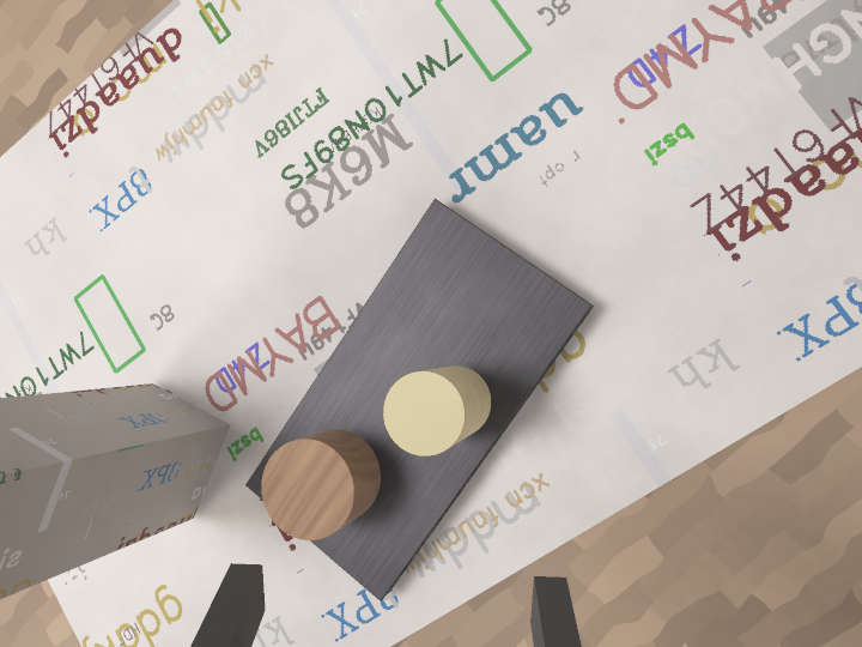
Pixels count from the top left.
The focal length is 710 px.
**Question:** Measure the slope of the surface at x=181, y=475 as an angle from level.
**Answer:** 90°.

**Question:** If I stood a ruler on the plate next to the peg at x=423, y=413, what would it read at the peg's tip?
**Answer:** 5.3cm.

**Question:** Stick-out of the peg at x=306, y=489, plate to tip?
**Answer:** 3.3cm.

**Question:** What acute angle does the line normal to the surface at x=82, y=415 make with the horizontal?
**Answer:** 0°.

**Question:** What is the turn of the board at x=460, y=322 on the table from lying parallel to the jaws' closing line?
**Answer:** 57°.

